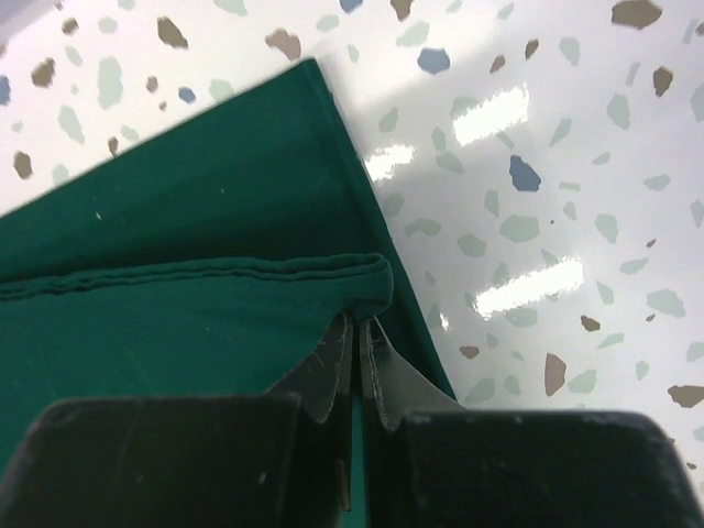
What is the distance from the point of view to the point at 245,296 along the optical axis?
0.802 ft

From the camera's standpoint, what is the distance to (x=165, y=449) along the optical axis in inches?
1.25

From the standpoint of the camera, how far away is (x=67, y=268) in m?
0.27

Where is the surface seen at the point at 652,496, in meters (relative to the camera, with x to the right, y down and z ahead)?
(0.020, 0.016, 0.030)

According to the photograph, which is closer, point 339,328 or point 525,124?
point 339,328

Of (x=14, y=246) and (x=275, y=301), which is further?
(x=14, y=246)

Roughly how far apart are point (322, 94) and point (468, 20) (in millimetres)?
80

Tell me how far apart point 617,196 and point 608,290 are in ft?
0.17

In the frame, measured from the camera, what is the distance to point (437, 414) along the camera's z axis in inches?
1.33

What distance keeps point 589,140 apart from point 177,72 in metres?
0.22

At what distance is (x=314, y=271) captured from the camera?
219 millimetres

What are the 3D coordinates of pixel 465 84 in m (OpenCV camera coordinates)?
(0.053, -0.094, 0.217)

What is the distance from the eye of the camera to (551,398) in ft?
0.84

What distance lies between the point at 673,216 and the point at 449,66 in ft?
0.46

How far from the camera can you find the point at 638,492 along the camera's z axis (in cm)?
3.0

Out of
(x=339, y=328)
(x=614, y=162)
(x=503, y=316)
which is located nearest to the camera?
(x=339, y=328)

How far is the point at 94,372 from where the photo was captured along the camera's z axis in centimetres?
28.4

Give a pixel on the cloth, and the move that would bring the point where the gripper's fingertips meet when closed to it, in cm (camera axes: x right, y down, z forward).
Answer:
(165, 330), offset (-11.9, 1.9, 11.7)
